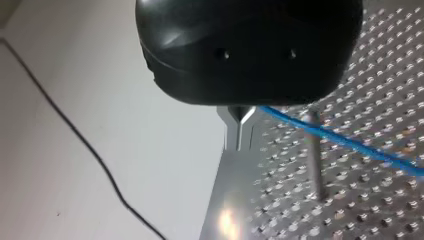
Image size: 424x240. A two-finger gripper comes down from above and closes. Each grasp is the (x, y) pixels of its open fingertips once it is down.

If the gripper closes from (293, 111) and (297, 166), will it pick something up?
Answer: Yes

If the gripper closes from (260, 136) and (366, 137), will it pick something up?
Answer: Yes

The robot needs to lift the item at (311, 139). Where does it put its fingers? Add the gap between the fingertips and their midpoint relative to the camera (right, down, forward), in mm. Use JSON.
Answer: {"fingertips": [[307, 173], [318, 106]], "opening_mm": 51, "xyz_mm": [66, 6, 206]}

